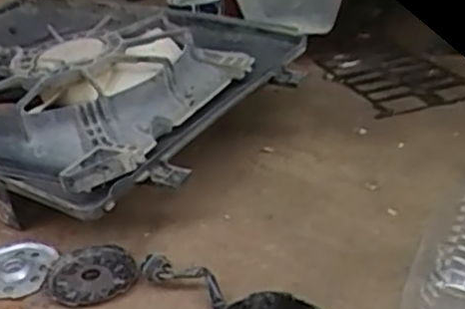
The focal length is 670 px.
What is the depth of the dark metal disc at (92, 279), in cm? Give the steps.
Endpoints: (46, 288), (137, 265)
Actual span ≈ 10.7 cm
Span in pixels = √((137 - 46)² + (288 - 265)²) = 94 px
Distance from the camera = focal length · actual span / span in pixels = 670 · 10.7 / 94 = 76.3 cm
